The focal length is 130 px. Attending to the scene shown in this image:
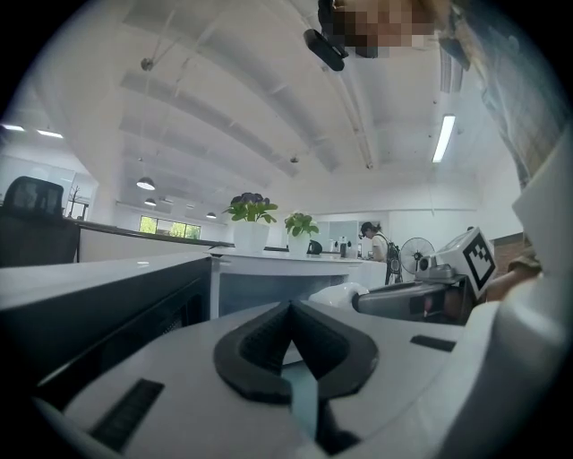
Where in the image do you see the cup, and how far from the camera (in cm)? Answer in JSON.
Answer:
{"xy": [336, 294], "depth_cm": 17.7}

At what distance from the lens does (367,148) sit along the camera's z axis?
249.9cm

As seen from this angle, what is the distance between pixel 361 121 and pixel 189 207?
624.3 cm

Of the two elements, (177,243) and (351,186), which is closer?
(177,243)

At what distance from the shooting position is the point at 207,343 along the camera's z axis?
4.2 cm

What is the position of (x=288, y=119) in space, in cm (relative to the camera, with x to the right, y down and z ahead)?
(1.9, -224.8, 230.7)

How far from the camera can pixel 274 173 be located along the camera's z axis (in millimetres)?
4478

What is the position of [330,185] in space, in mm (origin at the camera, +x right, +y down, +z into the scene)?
(1312, -1369, 3912)

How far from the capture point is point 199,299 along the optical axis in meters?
0.132

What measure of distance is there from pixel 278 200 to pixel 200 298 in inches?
195.07

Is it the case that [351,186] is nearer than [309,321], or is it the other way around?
[309,321]

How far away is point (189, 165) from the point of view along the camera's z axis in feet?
11.648

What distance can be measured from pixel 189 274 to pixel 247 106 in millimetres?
3321

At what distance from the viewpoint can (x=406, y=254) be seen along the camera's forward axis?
7.773 feet

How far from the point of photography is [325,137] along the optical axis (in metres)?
2.717

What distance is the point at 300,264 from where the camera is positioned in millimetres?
249

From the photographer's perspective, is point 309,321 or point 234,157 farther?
point 234,157

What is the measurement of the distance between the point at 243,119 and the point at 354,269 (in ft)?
11.696
